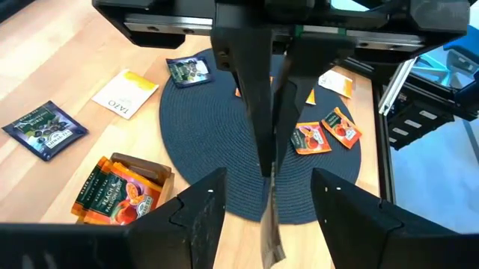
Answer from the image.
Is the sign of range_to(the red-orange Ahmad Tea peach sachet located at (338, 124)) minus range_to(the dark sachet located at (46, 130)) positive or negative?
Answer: positive
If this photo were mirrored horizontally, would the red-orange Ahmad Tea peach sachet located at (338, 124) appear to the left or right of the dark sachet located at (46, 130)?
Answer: left
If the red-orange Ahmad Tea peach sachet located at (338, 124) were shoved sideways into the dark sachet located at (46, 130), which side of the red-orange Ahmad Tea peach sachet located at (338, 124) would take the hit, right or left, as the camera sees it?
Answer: left
